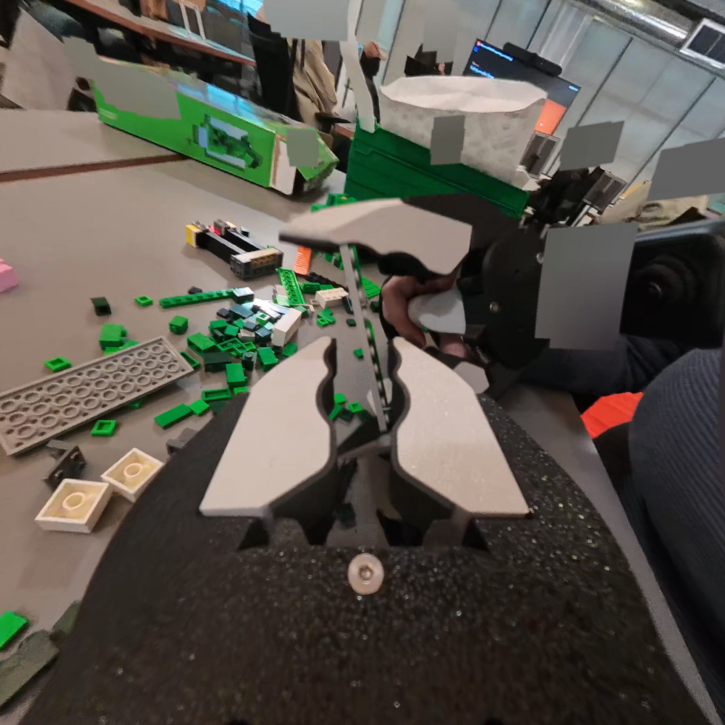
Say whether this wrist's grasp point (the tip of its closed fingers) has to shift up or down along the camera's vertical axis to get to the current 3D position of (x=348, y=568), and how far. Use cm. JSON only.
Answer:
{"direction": "down", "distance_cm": 4.3}

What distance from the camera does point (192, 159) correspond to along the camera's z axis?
0.475 meters

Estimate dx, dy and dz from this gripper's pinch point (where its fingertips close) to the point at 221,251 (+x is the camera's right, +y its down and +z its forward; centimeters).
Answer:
(-13.6, -9.8, 14.9)

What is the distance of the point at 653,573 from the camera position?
0.192 metres

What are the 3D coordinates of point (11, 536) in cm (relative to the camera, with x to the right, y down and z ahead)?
(-13.3, 6.6, 11.5)

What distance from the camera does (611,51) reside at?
14.176 feet

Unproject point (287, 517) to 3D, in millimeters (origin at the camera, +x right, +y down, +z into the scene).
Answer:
(-16, 33, 66)

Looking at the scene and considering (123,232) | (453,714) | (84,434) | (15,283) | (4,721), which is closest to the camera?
(453,714)

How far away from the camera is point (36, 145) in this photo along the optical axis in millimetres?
344

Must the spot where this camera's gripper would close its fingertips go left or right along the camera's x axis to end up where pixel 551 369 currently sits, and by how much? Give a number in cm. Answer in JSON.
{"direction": "right", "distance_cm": 19.0}

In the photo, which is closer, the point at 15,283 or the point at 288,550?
the point at 288,550

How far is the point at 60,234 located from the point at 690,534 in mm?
497

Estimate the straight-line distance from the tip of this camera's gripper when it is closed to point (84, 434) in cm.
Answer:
14.3

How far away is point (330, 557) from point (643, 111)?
714.3cm

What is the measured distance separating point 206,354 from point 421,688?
19.7 centimetres

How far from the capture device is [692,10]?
3604mm

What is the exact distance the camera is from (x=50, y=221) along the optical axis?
256 millimetres

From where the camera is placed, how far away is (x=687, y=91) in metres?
4.249

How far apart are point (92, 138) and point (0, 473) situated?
49.5 cm

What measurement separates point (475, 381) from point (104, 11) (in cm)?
256.3

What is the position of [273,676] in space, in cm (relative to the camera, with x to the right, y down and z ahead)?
(-1.2, 4.1, 4.0)

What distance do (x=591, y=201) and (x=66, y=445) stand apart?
4.436 m

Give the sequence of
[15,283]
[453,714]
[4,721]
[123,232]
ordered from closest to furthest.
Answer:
[453,714] → [4,721] → [15,283] → [123,232]

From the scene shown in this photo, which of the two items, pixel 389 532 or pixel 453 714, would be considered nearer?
pixel 453 714

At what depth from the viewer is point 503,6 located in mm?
4385

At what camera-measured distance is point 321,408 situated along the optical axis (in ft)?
0.298
